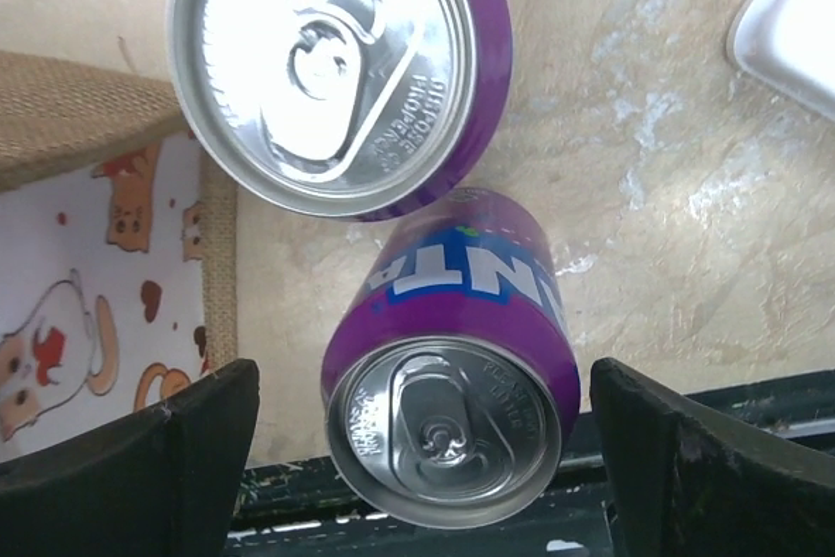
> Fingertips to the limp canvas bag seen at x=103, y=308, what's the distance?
About 101 mm.
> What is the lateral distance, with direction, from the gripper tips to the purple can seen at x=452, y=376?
6 mm right.
